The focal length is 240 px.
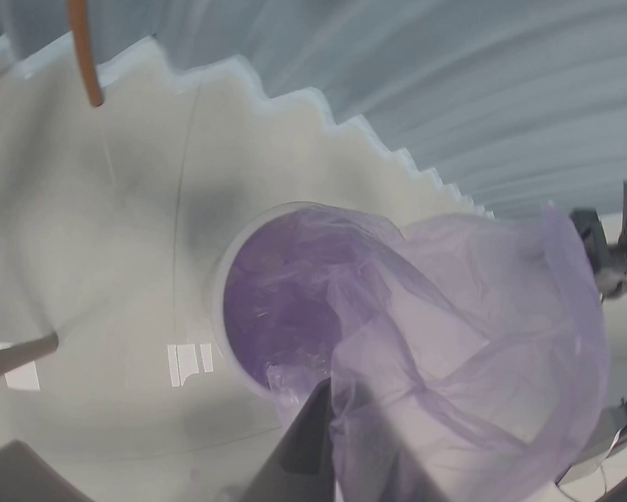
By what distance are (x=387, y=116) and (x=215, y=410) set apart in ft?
2.72

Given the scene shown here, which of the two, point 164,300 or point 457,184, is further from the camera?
point 457,184

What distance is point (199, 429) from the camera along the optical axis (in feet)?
1.17

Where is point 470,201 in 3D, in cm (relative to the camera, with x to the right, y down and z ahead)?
(85.1, -27.7, 111.3)

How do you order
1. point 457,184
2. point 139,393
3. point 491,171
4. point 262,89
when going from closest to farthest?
point 139,393 < point 262,89 < point 491,171 < point 457,184

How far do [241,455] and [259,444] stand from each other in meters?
0.05

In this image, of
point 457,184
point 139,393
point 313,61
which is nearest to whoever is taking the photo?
point 139,393

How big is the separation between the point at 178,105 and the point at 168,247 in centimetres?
28.2

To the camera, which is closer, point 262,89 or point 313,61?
point 313,61

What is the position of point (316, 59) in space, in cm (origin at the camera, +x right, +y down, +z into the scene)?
(-0.3, -37.1, 38.6)

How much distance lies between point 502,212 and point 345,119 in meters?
1.19

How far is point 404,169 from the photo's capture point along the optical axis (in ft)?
2.60

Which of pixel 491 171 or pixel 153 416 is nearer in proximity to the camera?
pixel 153 416

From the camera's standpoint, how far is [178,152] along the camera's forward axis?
396 mm

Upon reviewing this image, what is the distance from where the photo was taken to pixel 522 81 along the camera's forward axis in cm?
33.7

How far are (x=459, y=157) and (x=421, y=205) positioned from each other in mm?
228

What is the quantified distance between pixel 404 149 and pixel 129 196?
0.84 m

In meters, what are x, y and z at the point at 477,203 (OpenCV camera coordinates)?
(0.893, -0.270, 1.110)

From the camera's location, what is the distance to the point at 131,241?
0.34 meters

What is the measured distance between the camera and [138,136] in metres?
0.35

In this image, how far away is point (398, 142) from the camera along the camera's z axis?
2.187 feet

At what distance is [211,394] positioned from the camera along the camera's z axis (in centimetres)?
38.5

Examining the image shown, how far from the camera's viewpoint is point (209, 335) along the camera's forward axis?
402mm
